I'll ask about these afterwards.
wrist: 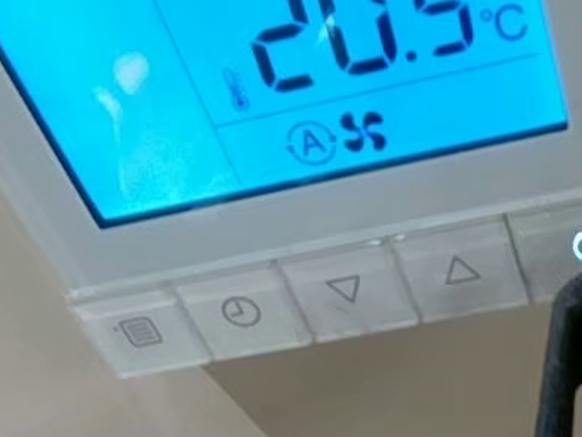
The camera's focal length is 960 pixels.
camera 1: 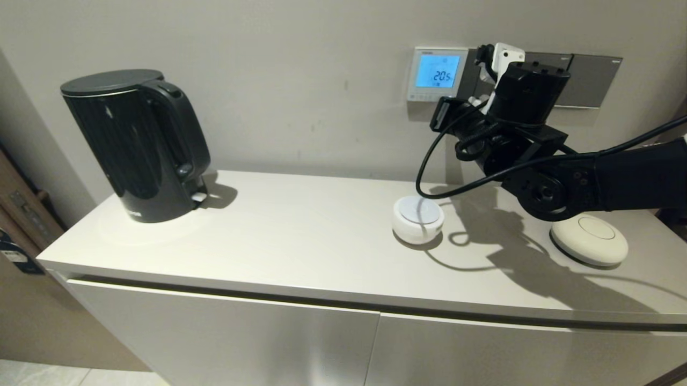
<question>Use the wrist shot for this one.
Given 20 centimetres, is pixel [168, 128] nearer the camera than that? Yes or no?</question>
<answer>yes</answer>
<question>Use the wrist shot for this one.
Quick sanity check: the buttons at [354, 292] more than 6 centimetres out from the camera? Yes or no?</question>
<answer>yes</answer>
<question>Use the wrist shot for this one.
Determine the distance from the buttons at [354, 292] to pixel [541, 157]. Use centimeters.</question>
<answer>It's about 3.3 centimetres.</answer>
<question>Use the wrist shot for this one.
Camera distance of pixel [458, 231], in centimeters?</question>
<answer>The depth is 12.8 centimetres.</answer>
